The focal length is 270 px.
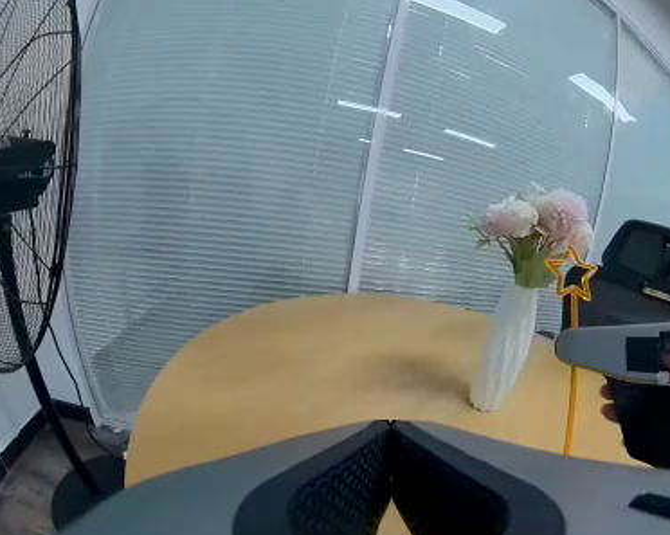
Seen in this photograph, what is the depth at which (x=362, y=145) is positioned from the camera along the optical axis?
32.32 inches

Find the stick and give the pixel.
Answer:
(570,281)

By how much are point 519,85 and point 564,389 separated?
3.452 feet

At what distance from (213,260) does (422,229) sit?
693 millimetres

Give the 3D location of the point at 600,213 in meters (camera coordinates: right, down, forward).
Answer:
(1.229, -0.288, 0.897)

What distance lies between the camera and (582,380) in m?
0.43

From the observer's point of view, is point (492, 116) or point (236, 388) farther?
point (492, 116)

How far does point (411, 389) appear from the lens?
16.07 inches

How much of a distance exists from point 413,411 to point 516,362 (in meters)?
0.17

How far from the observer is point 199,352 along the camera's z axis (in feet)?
1.53

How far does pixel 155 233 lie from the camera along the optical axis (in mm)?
850

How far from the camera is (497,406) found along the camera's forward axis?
346mm

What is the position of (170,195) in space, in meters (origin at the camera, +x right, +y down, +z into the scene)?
(-0.525, -0.227, 0.827)

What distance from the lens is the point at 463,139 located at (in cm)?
81.8

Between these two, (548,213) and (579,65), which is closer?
(548,213)

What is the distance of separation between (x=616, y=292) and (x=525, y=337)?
0.53m

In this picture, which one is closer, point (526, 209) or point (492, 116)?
point (526, 209)

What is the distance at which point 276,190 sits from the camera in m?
0.84
